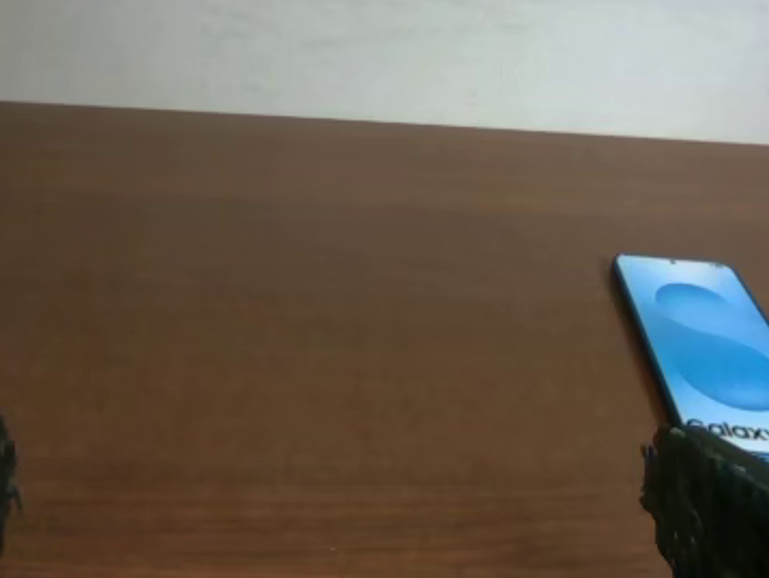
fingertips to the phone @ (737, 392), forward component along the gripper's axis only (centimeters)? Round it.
around 20 cm
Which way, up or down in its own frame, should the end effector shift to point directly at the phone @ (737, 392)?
down
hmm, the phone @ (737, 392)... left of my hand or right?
right
